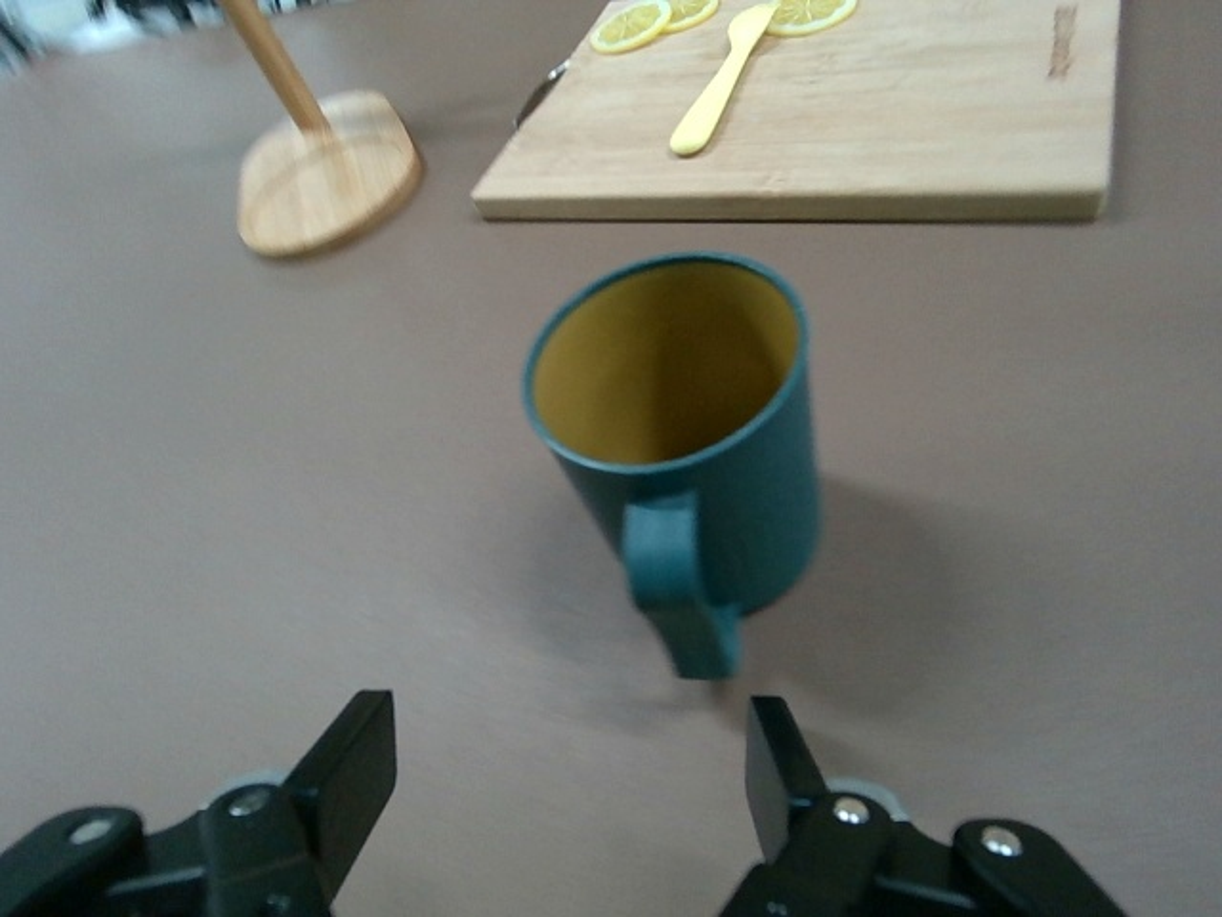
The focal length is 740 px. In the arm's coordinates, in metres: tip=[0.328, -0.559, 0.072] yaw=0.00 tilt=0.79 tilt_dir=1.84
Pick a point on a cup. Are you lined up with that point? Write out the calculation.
Cup: pixel (663, 381)
Where the gripper would land if lowered vertically: (658, 826)
Gap right in the image ≈ 0.023 m
Gap up in the image ≈ 0.130 m
Image right, in the arm's axes = (cos(yaw), sin(yaw)) = (cos(0.00), sin(0.00)) = (1.000, 0.000)
Image up, in the arm's axes = (-sin(yaw), cos(yaw)) = (0.000, 1.000)
Move = gap right × image right + gap up × image up = 0.023 × (1.000, 0.000) + 0.130 × (0.000, 1.000) = (0.023, 0.130) m
Goal = tip + move = (0.328, -0.559) + (0.023, 0.130) = (0.351, -0.429) m
Distance to move = √(0.023² + 0.130²) = 0.132 m
Lined up (within 0.02 m)? 0.132 ≥ 0.02, so no
